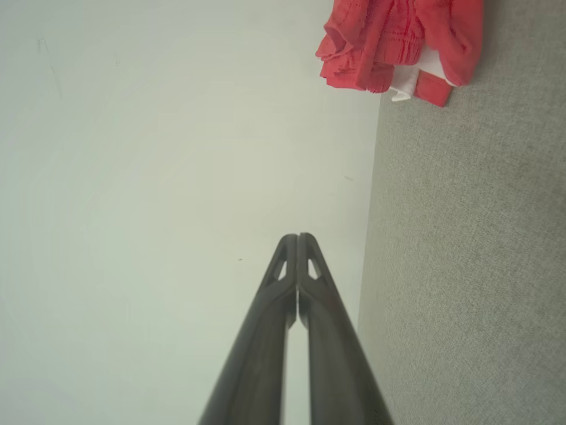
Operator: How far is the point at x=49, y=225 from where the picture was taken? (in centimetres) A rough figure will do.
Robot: 54 cm.
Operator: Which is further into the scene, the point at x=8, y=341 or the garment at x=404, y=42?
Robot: The point at x=8, y=341.
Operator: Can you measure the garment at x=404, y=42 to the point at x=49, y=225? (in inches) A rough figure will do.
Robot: 25 in.
